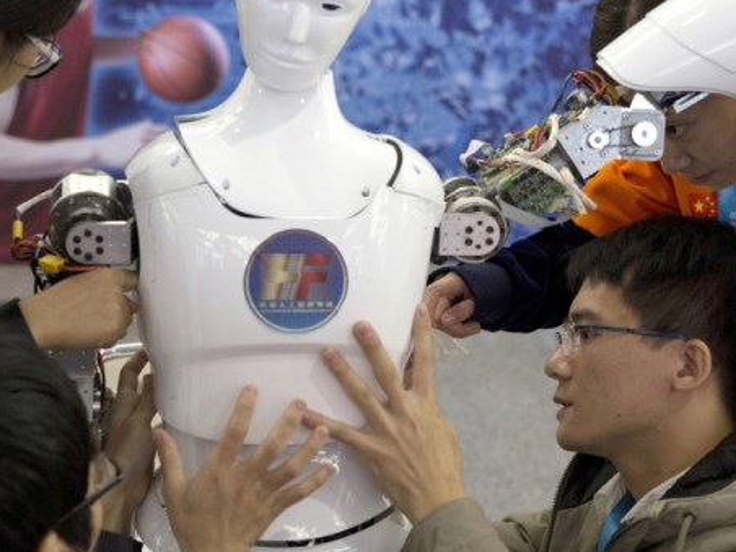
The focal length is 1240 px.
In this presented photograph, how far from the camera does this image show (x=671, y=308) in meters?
1.39

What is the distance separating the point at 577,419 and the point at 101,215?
1.87 feet

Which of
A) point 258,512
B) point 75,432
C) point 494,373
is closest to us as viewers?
point 75,432

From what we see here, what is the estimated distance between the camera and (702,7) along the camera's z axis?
128cm

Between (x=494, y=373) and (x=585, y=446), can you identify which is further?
(x=494, y=373)

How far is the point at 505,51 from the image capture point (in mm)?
3955

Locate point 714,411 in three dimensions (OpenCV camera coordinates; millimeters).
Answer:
(393, 154, 1395)

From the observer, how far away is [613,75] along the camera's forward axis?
1.28 meters

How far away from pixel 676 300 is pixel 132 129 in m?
2.85

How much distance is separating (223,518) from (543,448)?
7.05 feet

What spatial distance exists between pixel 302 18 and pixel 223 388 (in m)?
0.39

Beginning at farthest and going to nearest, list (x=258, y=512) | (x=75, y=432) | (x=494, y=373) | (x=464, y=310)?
(x=494, y=373) → (x=464, y=310) → (x=258, y=512) → (x=75, y=432)

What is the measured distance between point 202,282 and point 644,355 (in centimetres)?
50

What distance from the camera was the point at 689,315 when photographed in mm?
1383

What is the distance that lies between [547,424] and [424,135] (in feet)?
3.55

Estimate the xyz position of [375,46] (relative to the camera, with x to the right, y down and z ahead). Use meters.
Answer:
(0.02, -0.73, 3.90)

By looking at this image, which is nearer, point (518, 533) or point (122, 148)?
point (518, 533)

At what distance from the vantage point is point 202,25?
12.8ft

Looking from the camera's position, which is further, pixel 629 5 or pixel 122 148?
pixel 122 148

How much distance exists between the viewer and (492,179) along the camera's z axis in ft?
4.64

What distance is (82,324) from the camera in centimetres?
130

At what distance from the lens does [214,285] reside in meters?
1.29

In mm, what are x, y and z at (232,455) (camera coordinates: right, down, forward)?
(-138, 182, 1272)
